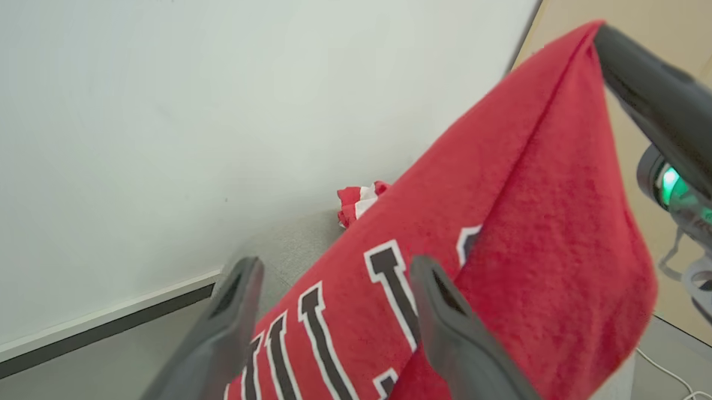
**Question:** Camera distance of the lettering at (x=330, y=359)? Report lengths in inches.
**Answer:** 4.8 inches.

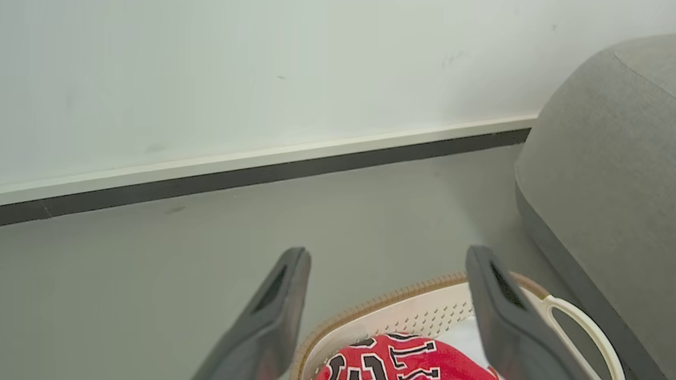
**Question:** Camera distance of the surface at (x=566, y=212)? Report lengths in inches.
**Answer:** 19.7 inches.

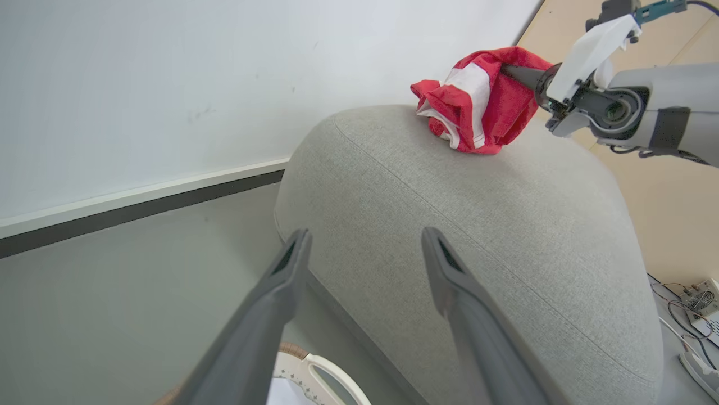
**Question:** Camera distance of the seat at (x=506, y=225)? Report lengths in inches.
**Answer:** 12.8 inches.

